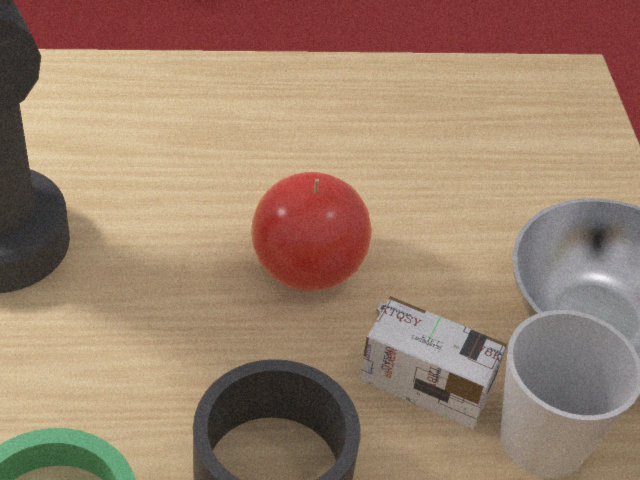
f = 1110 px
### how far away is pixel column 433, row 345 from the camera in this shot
658 mm.

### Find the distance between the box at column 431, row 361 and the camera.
649 mm.

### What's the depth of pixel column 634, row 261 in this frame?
757 mm.

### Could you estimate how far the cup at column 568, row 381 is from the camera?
670 mm.

